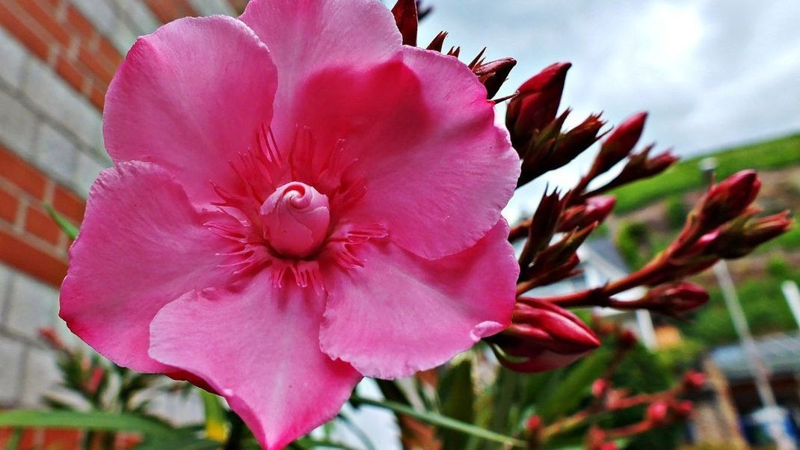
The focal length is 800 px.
Input: Does the large pink petal at [417, 146] have a width larger than 1.2 centimetres? (Y/N)
Output: Y
